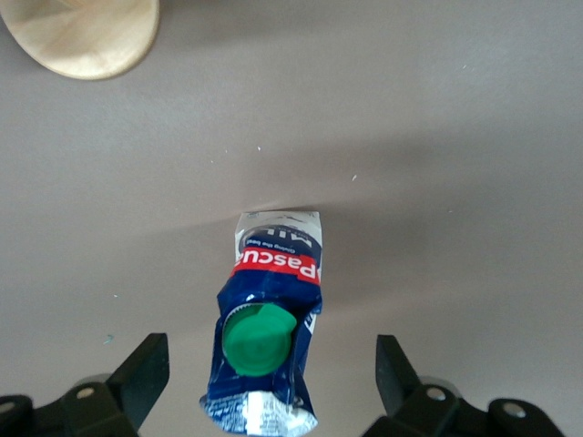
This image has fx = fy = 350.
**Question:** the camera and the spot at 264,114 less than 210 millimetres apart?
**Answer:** No

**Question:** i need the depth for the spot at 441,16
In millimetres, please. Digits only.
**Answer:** 305

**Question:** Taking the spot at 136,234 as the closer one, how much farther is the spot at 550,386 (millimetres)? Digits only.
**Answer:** 63

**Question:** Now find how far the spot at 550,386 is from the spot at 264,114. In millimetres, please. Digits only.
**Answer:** 442

